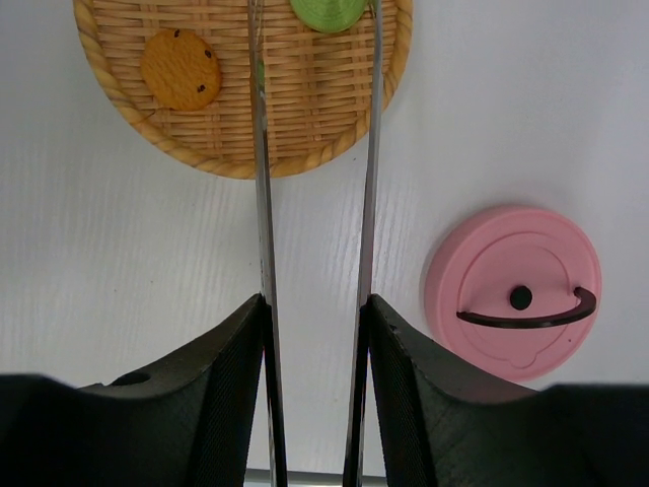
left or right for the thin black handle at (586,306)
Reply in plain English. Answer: Horizontally, the thin black handle at (586,306) is offset from the gripper to the right.
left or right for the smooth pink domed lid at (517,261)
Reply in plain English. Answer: Horizontally, the smooth pink domed lid at (517,261) is offset from the gripper to the right.
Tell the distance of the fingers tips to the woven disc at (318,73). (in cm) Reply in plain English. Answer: Right now, the woven disc at (318,73) is 14.4 centimetres from the gripper tips.
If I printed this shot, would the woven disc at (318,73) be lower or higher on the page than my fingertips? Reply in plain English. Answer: In the shot, the woven disc at (318,73) appears higher than the fingertips.
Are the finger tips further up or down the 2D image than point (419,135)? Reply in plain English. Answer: The finger tips are further down in the 2D image.
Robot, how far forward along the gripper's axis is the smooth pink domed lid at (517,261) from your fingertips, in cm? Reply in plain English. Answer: Measured along the approach axis, the fingertips are short of the smooth pink domed lid at (517,261) by 7.9 centimetres.
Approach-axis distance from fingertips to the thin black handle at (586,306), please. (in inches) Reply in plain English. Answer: Ignoring sideways offset, the thin black handle at (586,306) is ahead of the fingertips along the gripper's axis by 1.7 inches.
